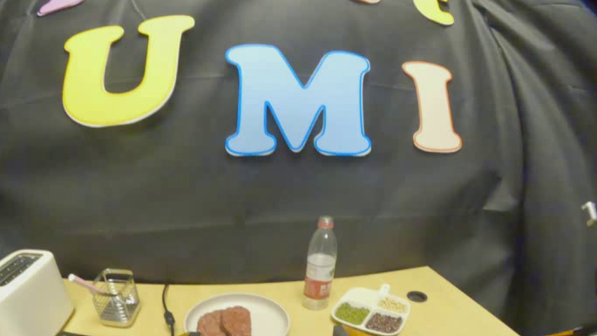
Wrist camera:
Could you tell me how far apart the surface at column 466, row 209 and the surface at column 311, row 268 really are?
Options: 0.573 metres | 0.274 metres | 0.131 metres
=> 0.573 metres
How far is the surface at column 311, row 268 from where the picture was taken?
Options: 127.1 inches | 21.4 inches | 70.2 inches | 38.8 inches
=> 21.4 inches
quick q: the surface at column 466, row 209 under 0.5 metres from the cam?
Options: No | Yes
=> No
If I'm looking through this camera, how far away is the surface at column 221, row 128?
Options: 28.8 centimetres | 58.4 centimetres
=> 58.4 centimetres
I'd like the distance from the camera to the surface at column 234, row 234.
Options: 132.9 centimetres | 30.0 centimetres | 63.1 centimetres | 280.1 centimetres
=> 63.1 centimetres
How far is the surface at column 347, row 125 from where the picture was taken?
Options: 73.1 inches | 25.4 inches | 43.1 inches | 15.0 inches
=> 25.4 inches
